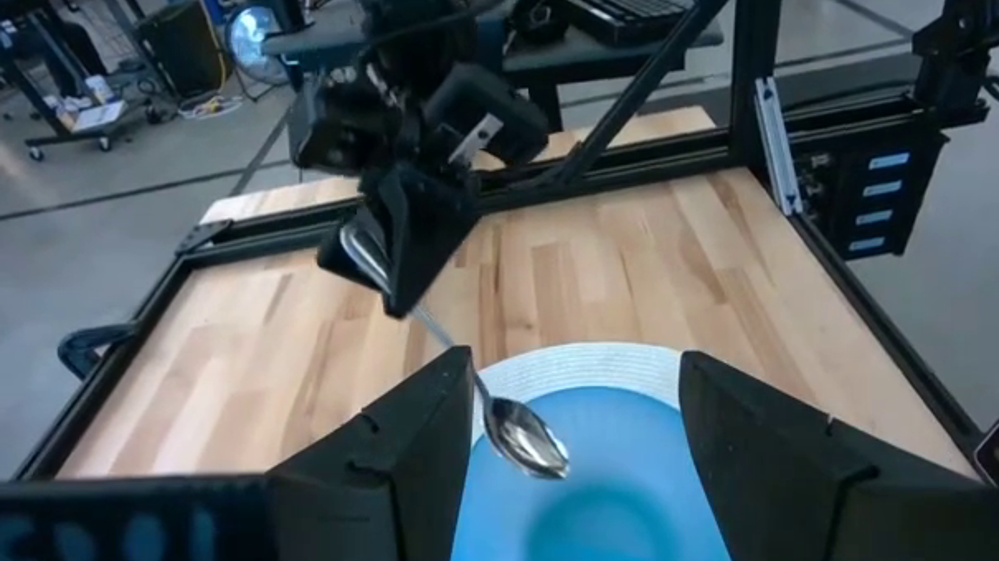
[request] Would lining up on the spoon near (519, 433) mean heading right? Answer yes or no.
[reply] no
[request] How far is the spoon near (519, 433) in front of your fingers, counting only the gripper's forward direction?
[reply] Along the gripper's pointing direction, the spoon near (519, 433) lies ahead of the fingertips by 13.6 centimetres.
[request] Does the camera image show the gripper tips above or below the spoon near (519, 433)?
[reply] The gripper tips appear above the spoon near (519, 433) in the camera image.
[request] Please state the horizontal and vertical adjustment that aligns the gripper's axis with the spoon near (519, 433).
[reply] The in-plane displacement from the gripper axis to the spoon near (519, 433) amounts to 1.7 centimetres to the left and 11.3 centimetres down.
